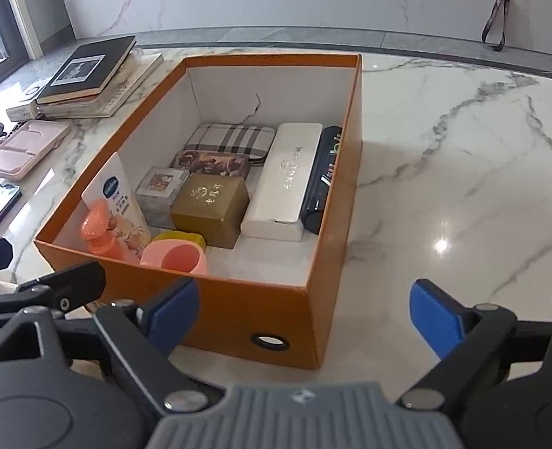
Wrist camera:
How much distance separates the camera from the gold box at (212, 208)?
The gold box at (212, 208) sits about 14.2 inches away.

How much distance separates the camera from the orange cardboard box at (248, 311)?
The orange cardboard box at (248, 311) sits about 9.4 inches away.

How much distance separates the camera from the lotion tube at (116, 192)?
The lotion tube at (116, 192) sits about 12.9 inches away.

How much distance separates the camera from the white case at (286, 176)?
The white case at (286, 176) sits about 15.7 inches away.

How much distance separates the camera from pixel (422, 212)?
Pixel (422, 212) sits about 15.1 inches away.

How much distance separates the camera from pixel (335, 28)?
Pixel (335, 28) sits about 66.8 inches away.

